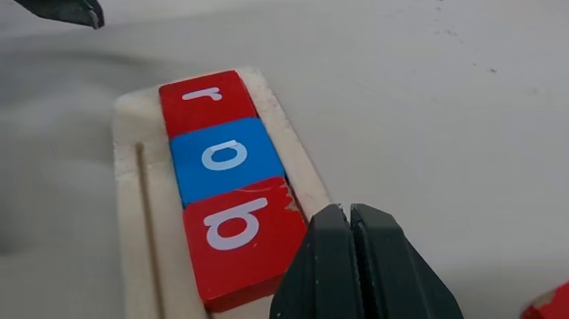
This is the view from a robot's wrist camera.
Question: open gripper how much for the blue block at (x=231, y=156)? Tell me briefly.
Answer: Somewhere near 3.2 centimetres.

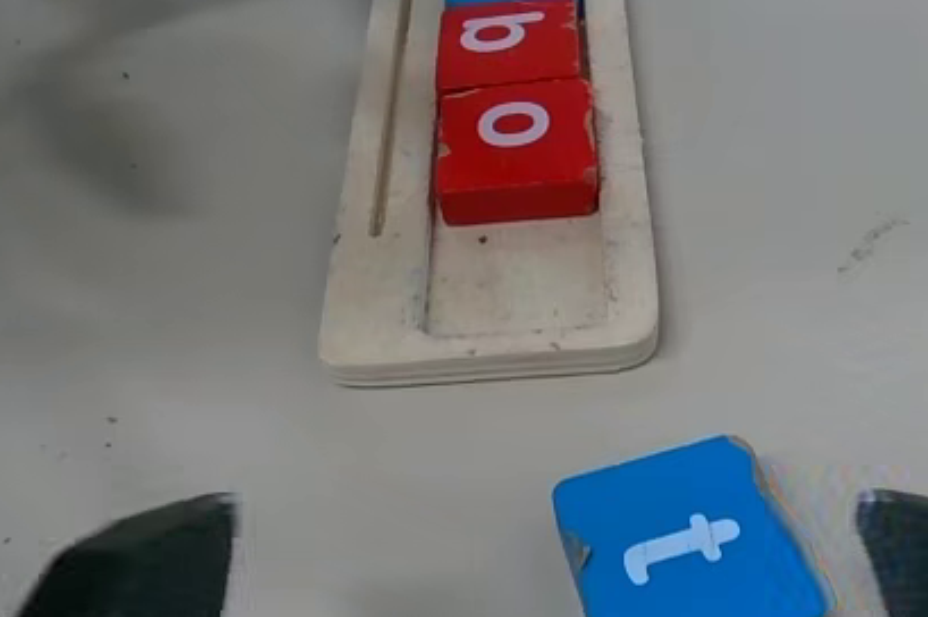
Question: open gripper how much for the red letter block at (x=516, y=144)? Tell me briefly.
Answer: Somewhere near 3.2 centimetres.

